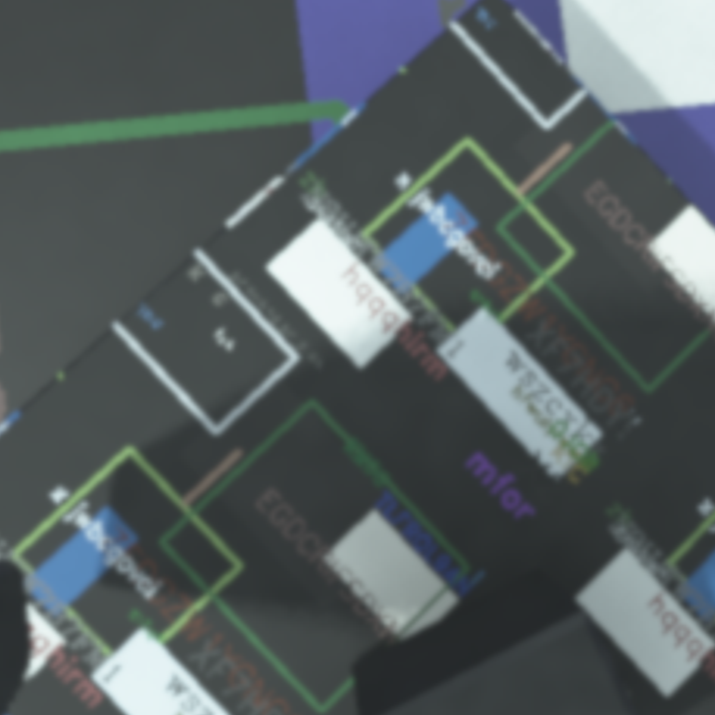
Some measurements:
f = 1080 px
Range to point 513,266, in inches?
About 6.6 in.
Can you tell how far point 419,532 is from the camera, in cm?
About 16.7 cm.
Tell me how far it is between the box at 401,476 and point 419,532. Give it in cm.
About 0.9 cm.
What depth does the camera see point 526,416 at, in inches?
About 6.6 in.
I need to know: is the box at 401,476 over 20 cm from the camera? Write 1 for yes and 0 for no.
0
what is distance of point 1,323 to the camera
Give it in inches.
About 7.4 in.
